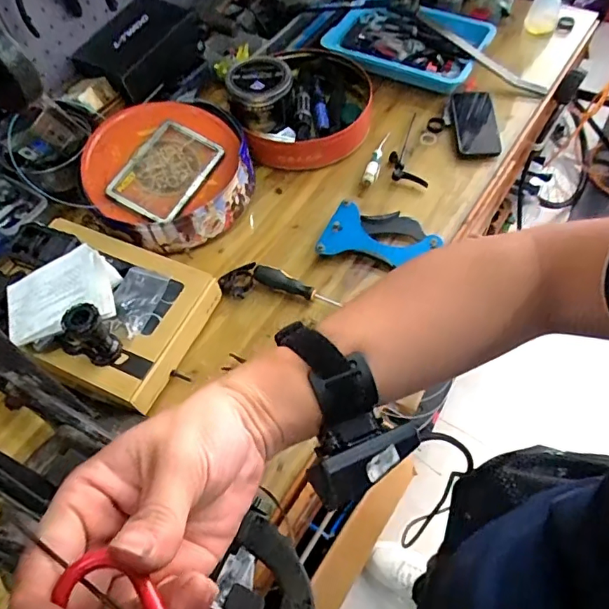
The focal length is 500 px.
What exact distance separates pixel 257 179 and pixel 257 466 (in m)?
0.728

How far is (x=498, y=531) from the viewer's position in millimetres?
382

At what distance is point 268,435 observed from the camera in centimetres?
27.7

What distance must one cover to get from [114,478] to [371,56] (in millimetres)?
1030

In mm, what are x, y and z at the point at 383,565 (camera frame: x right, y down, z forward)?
(198, 654, 1254)

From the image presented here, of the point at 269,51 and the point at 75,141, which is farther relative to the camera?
the point at 269,51

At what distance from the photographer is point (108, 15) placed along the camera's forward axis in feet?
3.063

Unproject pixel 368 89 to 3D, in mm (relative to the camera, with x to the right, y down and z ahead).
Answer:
(130, -437, 1016)

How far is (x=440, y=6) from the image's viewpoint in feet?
3.566

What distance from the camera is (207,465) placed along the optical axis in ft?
0.745

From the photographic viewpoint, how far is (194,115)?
2.950 feet

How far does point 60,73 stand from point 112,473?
0.952 metres

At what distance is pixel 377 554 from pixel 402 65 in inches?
45.67

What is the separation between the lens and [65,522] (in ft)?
0.669

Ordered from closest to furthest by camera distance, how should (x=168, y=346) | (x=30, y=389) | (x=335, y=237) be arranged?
(x=30, y=389), (x=168, y=346), (x=335, y=237)

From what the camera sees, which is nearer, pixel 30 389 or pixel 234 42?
pixel 30 389

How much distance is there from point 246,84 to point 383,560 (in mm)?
1144

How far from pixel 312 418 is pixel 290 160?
0.721 meters

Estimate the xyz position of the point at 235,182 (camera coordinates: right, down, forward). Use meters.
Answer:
(-0.116, -0.206, 0.842)

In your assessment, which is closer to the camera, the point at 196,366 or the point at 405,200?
the point at 196,366

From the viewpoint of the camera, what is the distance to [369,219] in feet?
2.775

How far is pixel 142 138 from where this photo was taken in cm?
87.3

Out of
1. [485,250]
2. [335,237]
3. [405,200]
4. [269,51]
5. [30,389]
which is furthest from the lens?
[269,51]
